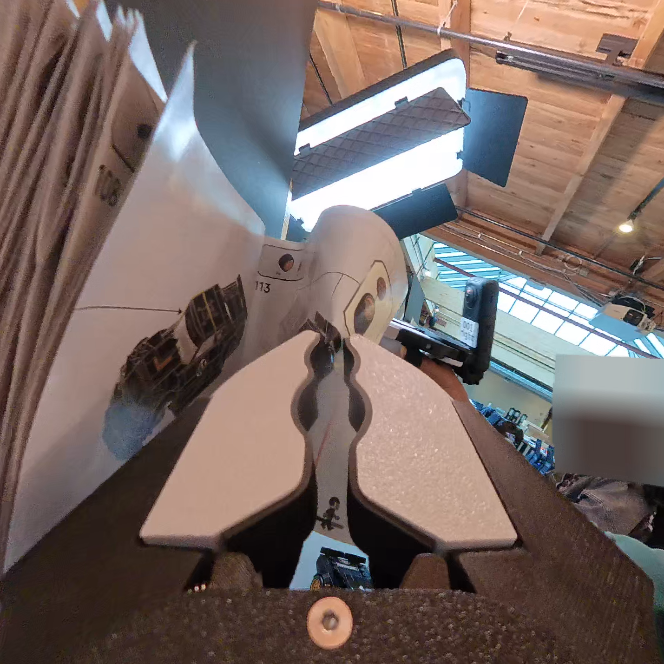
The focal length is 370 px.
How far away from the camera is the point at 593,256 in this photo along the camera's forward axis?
16.227ft

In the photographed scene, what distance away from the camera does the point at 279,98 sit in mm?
292

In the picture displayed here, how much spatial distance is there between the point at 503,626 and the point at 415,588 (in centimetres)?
1.2

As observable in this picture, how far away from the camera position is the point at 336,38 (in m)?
3.70

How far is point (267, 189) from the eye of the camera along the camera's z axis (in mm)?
301

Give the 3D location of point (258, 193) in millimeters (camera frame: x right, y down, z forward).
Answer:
(-52, -96, 276)

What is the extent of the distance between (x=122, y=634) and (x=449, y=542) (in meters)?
0.05

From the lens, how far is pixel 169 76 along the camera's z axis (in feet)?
0.46

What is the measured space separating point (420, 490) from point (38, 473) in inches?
3.31

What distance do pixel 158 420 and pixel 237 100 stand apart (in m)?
0.17

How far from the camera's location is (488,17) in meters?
2.88

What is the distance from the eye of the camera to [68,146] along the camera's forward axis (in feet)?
0.25

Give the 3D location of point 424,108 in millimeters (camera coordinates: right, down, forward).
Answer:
(103, -241, 434)

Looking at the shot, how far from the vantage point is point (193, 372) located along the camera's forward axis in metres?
0.17

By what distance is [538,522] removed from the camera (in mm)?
63

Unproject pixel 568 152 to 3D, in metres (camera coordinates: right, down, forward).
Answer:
(2.196, -1.633, 3.608)

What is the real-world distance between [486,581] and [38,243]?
9.9 cm

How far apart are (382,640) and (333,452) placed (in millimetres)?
109
